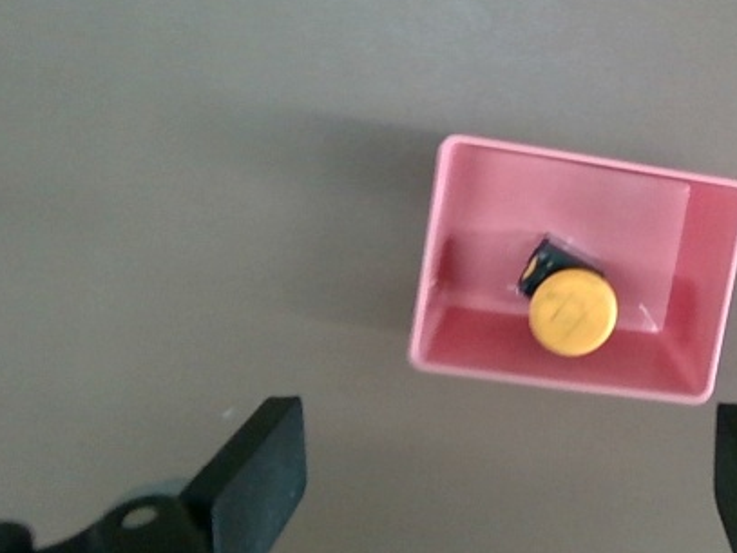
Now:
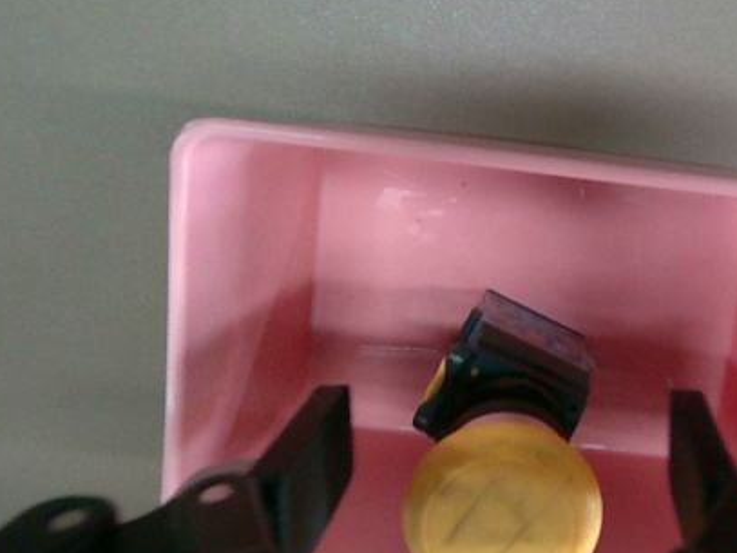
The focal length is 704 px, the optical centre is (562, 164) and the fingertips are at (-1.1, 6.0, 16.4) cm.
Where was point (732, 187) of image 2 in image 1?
[675, 173]
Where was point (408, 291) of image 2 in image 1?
[505, 233]
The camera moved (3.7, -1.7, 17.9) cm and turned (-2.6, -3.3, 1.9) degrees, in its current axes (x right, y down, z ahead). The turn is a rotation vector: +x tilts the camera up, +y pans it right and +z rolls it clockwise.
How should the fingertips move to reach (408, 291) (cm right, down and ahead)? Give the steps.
Same point in image 1: (505, 233)
Lens distortion: small
With the camera's turn undone = (505, 233) rotated by (2.6, 3.3, -1.9) degrees = (548, 202)
Shift in x = 548 - 408 = 140 px
Pixels from centre = 548 - 562 = -14 px
Depth = (focal length * move right - pixels from centre * move ahead) / shift = (704 * 3.7 - (-14) * 17.9) / 140 = (2604.8 - (-250.6)) / 140 = 2855.4 / 140 = 20.4 cm
Right of the camera = (x - centre x) * depth / focal length = (408 - 562) * 20.4 / 704 = -4.5 cm
Down from the camera = (y - centre y) * depth / focal length = (291 - 164) * 20.4 / 704 = 3.7 cm
From the fingertips = (right, down, depth) - fingertips = (-4.5, 3.7, 20.4) - (-1.1, 6.0, 16.4) = (-3.4, -2.3, 4.0) cm
Between the fingers? no
